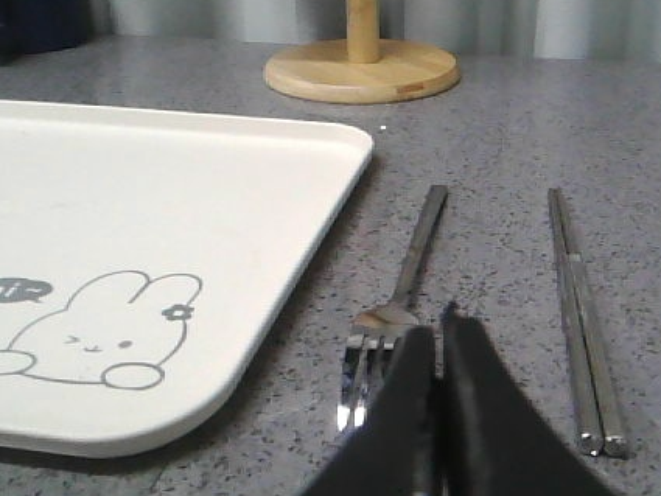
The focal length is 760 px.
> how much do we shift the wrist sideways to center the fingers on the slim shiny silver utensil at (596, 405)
Roughly 4.9 centimetres to the right.
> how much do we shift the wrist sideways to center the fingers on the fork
Roughly 2.2 centimetres to the left.
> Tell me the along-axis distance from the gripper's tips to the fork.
Close to 12.8 centimetres.
